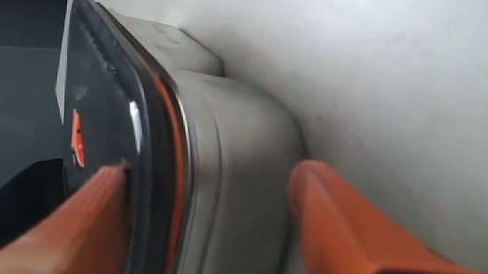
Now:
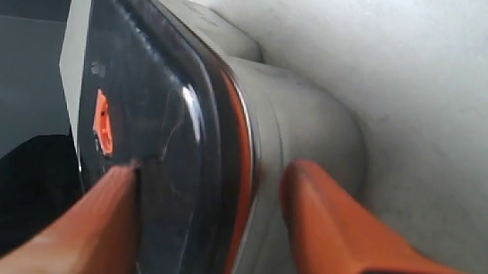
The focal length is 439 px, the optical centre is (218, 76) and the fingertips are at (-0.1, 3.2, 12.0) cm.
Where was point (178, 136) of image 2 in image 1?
[126, 146]
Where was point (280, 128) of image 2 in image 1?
[219, 132]
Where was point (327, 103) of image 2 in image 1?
[270, 107]
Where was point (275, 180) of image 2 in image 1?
[214, 178]
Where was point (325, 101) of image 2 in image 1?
[268, 105]
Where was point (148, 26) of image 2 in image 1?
[105, 48]
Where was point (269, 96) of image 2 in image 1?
[210, 104]
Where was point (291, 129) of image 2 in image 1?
[230, 132]
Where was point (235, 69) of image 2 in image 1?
[180, 82]
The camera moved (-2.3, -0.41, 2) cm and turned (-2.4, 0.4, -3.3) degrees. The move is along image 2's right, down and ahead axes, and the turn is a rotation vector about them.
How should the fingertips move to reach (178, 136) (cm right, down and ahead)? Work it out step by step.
Same point in image 1: (126, 146)
Lens distortion: small
Without the rotation = (126, 146) rotated by (2.4, -0.4, 3.3) degrees = (120, 122)
Parallax in x = 120 - 178 = -58 px
Pixels from centre = 120 - 218 = -98 px
Depth = (focal length * move right - pixels from centre * move ahead) / parallax = (439 * (-2.3) - (-98) * 2) / (-58) = (-1009.7 - (-196)) / (-58) = -813.7 / (-58) = 14.0 cm
Right of the camera = (x - centre x) * depth / focal length = (178 - 218) * 14.0 / 439 = -1.3 cm
Down from the camera = (y - centre y) * depth / focal length = (136 - 76) * 14.0 / 439 = 1.9 cm
Offset = (right, down, depth) - fingertips = (-1.3, 1.9, 14.0) - (-0.1, 3.2, 12.0) = (-1.2, -1.3, 2.0) cm
Between the fingers? no
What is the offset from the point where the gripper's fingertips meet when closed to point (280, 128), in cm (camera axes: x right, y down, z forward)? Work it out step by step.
Same point in image 1: (219, 132)
Lens distortion: small
Without the rotation = (219, 132) rotated by (2.4, -0.4, 3.3) degrees = (213, 113)
Parallax in x = 213 - 280 = -67 px
Pixels from centre = 213 - 218 = -5 px
Depth = (focal length * move right - pixels from centre * move ahead) / parallax = (439 * (-2.3) - (-5) * 2) / (-67) = (-1009.7 - (-10)) / (-67) = -999.7 / (-67) = 14.9 cm
Right of the camera = (x - centre x) * depth / focal length = (280 - 218) * 14.9 / 439 = 2.1 cm
Down from the camera = (y - centre y) * depth / focal length = (128 - 76) * 14.9 / 439 = 1.8 cm
Offset = (right, down, depth) - fingertips = (2.1, 1.8, 14.9) - (-0.1, 3.2, 12.0) = (2.2, -1.4, 2.9) cm
Between the fingers? no
